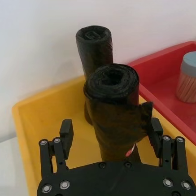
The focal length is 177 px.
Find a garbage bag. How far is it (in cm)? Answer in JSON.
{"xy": [113, 112], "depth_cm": 13.6}
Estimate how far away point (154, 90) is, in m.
0.371
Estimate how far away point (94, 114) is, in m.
0.146
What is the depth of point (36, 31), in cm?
24.3
